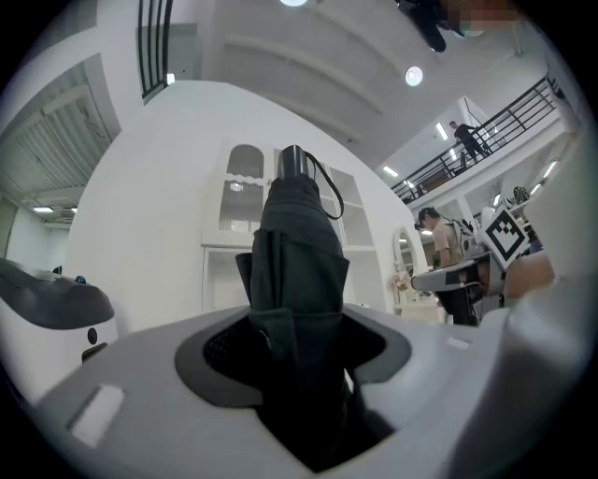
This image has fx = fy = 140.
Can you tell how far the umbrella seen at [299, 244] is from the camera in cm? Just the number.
8.8

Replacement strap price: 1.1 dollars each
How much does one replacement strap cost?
One replacement strap costs 1.1 dollars.

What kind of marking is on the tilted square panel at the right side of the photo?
It has a blocky black and white pattern, like a printed square marker code.

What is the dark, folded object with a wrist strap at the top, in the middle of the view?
It is a folded black umbrella.

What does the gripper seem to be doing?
Holding a folded umbrella upright

